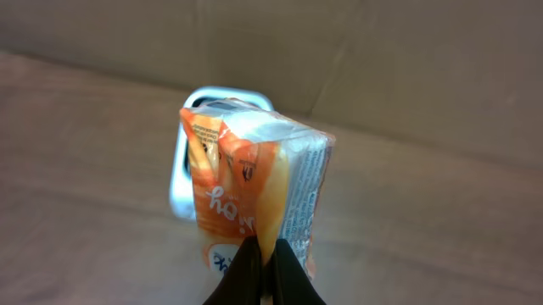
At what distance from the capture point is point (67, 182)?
305 millimetres

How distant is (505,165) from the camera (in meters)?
0.381

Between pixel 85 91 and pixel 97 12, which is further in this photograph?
pixel 85 91

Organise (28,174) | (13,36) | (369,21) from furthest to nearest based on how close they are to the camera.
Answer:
(13,36)
(28,174)
(369,21)

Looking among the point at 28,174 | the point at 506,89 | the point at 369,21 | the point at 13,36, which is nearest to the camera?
the point at 369,21

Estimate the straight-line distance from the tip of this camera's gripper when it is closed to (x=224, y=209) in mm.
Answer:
22

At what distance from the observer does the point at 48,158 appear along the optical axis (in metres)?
0.315

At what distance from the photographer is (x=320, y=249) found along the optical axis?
30.9 centimetres

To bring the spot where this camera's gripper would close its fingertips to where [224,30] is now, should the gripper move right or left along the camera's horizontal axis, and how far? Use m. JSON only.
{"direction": "left", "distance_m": 0.044}

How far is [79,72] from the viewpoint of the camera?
369 mm

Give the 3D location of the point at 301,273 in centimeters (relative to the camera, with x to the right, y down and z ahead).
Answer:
(0.8, 3.0, 6.7)

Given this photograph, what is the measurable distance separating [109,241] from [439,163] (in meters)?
0.422

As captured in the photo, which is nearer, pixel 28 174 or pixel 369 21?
pixel 369 21

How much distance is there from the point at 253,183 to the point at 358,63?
0.237 m

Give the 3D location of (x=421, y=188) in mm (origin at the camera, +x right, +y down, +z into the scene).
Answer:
(200, 49, 360)

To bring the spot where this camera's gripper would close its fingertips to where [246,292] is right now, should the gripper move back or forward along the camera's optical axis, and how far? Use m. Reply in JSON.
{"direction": "back", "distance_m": 0.036}

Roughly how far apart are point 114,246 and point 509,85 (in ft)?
1.405

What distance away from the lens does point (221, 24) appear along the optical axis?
268 millimetres

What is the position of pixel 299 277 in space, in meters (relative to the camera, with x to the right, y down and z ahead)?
(0.007, 0.030, 0.065)

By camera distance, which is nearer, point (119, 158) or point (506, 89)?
point (506, 89)

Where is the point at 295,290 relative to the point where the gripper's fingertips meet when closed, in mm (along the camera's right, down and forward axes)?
(6, -5, -35)

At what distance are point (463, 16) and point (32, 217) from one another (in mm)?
446

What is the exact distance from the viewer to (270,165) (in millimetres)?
82

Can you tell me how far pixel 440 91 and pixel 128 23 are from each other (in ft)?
1.111

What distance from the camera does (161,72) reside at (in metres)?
0.349

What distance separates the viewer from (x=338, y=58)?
27.7 cm

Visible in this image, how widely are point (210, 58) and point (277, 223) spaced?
10.51 inches
